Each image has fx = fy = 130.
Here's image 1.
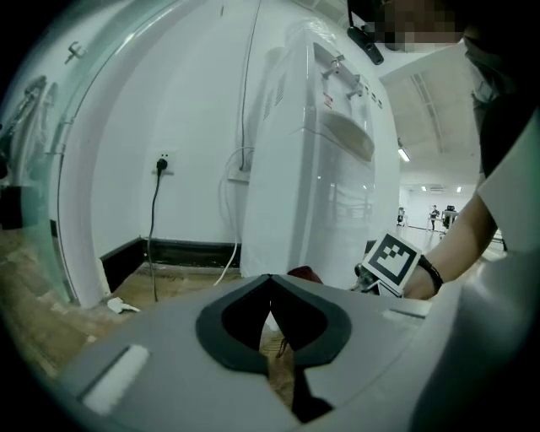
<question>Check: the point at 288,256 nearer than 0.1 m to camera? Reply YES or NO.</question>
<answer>NO</answer>
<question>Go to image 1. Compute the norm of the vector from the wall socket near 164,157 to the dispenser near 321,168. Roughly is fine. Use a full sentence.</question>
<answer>From the wall socket near 164,157 to the dispenser near 321,168 it is 0.47 m.</answer>
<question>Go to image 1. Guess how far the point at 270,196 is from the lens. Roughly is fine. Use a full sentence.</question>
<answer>From the lens, the point at 270,196 is about 0.27 m away.</answer>
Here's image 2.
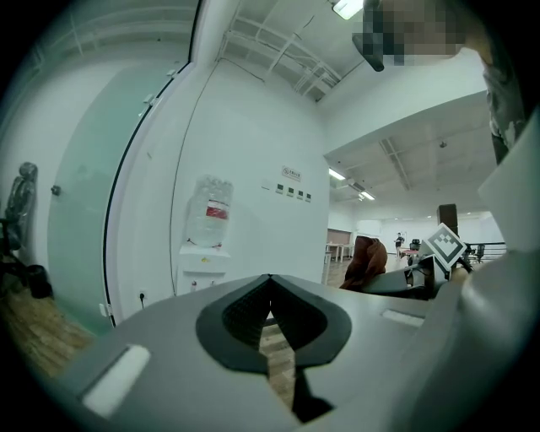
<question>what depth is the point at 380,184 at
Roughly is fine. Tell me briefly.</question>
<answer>The point at 380,184 sits 3.81 m from the camera.</answer>
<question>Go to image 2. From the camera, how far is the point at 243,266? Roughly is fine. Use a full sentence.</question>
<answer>From where the picture was taken, the point at 243,266 is about 0.98 m away.</answer>
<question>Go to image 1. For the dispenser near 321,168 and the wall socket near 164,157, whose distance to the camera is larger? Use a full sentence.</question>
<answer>Comparing the wall socket near 164,157 and the dispenser near 321,168, the more distant object is the wall socket.</answer>
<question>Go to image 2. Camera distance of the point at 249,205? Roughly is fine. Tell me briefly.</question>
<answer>The scene depth at the point at 249,205 is 1.04 m.</answer>
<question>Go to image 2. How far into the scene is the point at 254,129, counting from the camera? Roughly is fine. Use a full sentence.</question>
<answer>The point at 254,129 appears at a camera distance of 1.10 m.</answer>
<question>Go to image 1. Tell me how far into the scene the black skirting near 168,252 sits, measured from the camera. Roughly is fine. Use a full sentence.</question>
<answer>The range from the camera to the black skirting near 168,252 is 0.37 m.</answer>
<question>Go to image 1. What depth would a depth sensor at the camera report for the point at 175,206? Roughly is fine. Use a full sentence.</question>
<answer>Measured from the camera, the point at 175,206 is 0.37 m away.</answer>
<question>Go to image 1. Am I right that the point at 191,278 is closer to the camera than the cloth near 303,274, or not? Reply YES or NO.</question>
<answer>NO</answer>
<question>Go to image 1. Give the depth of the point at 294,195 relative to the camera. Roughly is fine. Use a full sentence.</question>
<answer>From the lens, the point at 294,195 is about 0.19 m away.</answer>
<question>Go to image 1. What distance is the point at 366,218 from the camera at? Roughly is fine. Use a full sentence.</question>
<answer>The point at 366,218 has a depth from the camera of 0.30 m.</answer>
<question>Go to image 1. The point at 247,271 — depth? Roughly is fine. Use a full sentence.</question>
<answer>From where the picture was taken, the point at 247,271 is about 0.36 m away.</answer>
